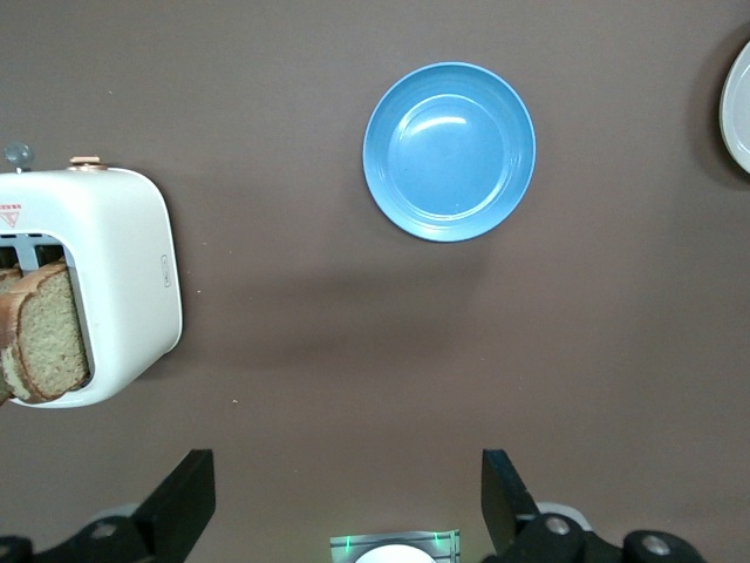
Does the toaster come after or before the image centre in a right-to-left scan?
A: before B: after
B
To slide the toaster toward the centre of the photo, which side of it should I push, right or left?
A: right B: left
B
